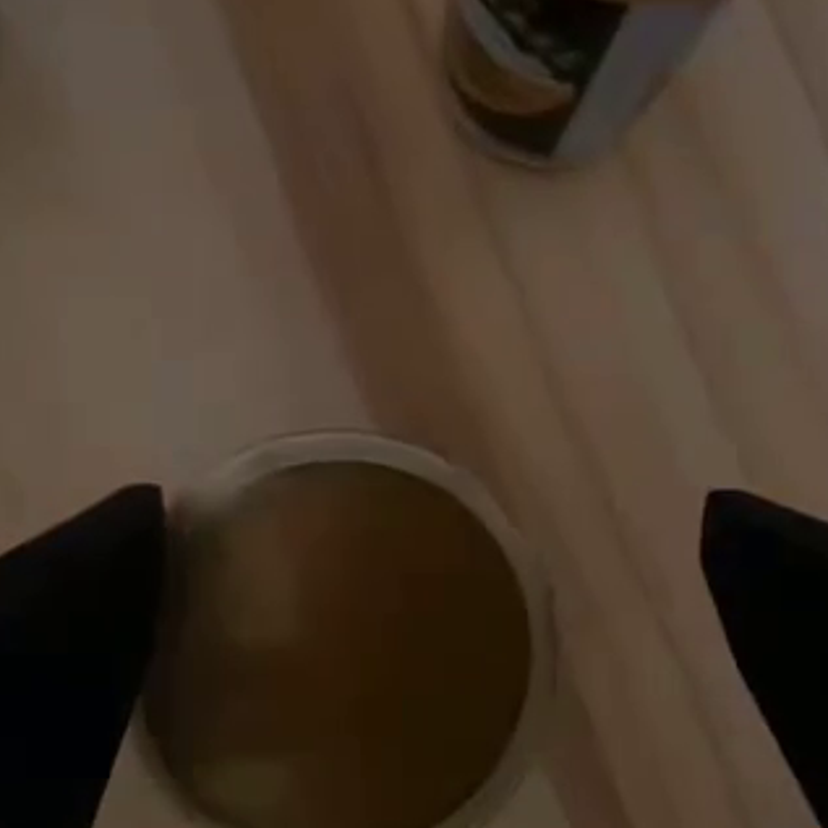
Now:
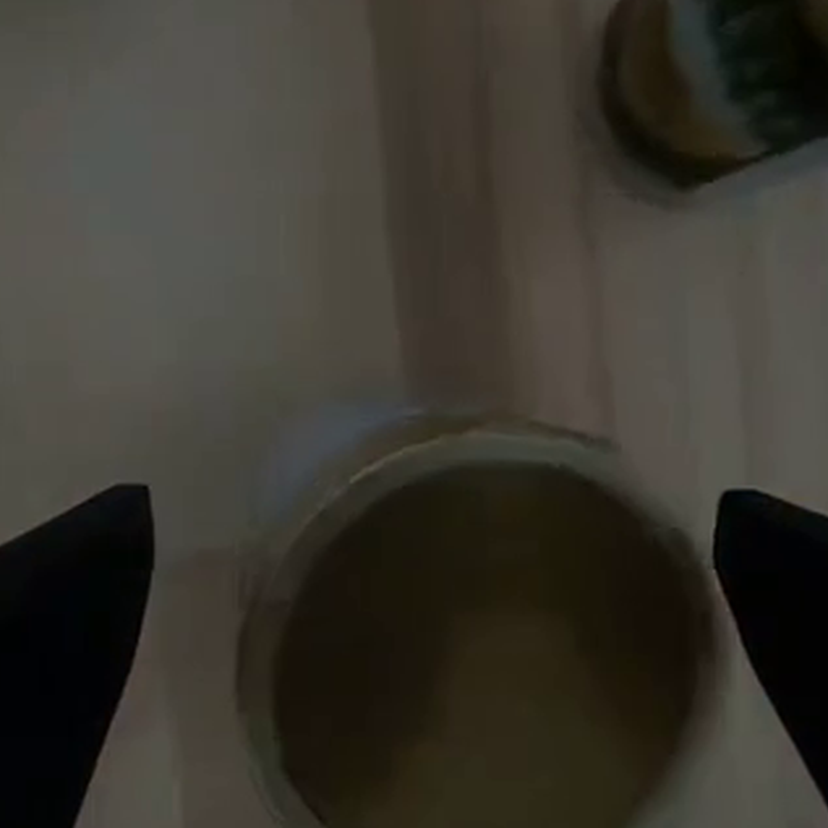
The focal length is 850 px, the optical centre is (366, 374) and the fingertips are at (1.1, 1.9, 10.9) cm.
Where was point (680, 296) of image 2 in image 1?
[590, 253]
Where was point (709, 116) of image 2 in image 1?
[521, 77]
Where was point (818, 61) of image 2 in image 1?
out of view
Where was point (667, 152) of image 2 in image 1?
[515, 122]
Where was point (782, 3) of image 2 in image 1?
out of view
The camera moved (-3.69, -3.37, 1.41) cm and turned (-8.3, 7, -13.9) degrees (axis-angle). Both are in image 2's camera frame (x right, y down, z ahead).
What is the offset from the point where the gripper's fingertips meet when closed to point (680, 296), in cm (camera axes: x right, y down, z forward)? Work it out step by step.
In image 1: (590, 253)
Lens distortion: small
Without the rotation = (590, 253) rotated by (8.3, -7, 13.9) degrees = (524, 176)
Disparity in x = 524 - 680 = -156 px
Pixels from centre = 524 - 366 = 158 px
Depth = (focal length * move right - pixels from centre * move ahead) / disparity = (850 * (-3.69) - 158 * 1.41) / (-156) = (-3136.5 - 222.78) / (-156) = -3359.28 / (-156) = 21.5 cm
Right of the camera = (x - centre x) * depth / focal length = (680 - 366) * 21.5 / 850 = 7.9 cm
Down from the camera = (y - centre y) * depth / focal length = (296 - 374) * 21.5 / 850 = -2.0 cm
From the fingertips = (right, down, depth) - fingertips = (7.9, -2.0, 21.5) - (1.1, 1.9, 10.9) = (6.8, -3.9, 10.6) cm
Between the fingers? no
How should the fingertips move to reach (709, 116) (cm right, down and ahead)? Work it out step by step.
In image 1: (521, 77)
Lens distortion: small
Without the rotation = (521, 77) rotated by (8.3, -7, 13.9) degrees = (507, -24)
Disparity in x = 507 - 709 = -202 px
Pixels from centre = 507 - 366 = 141 px
Depth = (focal length * move right - pixels from centre * move ahead) / disparity = (850 * (-3.69) - 141 * 1.41) / (-202) = (-3136.5 - 198.81) / (-202) = -3335.31 / (-202) = 16.5 cm
Right of the camera = (x - centre x) * depth / focal length = (709 - 366) * 16.5 / 850 = 6.7 cm
Down from the camera = (y - centre y) * depth / focal length = (116 - 374) * 16.5 / 850 = -5.0 cm
From the fingertips = (right, down, depth) - fingertips = (6.7, -5.0, 16.5) - (1.1, 1.9, 10.9) = (5.6, -6.9, 5.6) cm
Between the fingers? no
